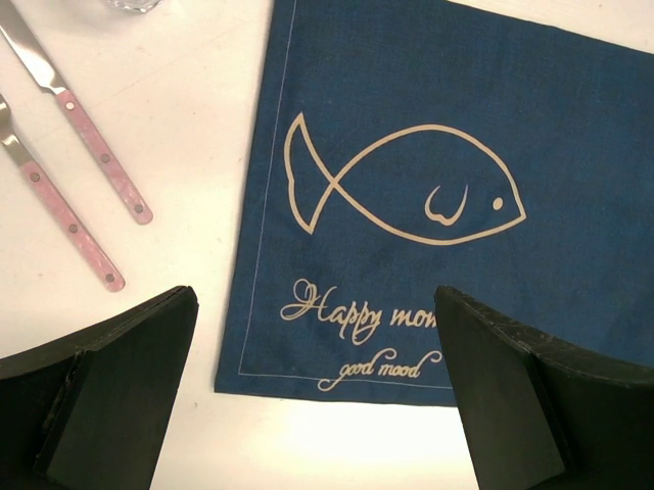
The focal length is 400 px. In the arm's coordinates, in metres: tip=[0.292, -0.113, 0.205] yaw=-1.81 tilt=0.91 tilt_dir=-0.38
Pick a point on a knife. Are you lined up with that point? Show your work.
Knife: pixel (24, 41)
Going straight down, the gripper lands at: (283, 271)
Offset right in the picture ≈ -0.194 m
Offset up in the picture ≈ 0.177 m
Picture right, in the arm's axes = (cos(yaw), sin(yaw)) = (cos(-1.81), sin(-1.81)) = (-0.237, -0.972)
Picture up, in the arm's axes = (-sin(yaw), cos(yaw)) = (0.972, -0.237)
Move = offset right × picture right + offset up × picture up = -0.194 × (-0.237, -0.972) + 0.177 × (0.972, -0.237) = (0.218, 0.147) m
New position = tip + move = (0.292, -0.113) + (0.218, 0.147) = (0.510, 0.034) m
Distance to move = √(0.218² + 0.147²) = 0.263 m
Lined up (within 0.02 m)? 0.263 ≥ 0.02, so no
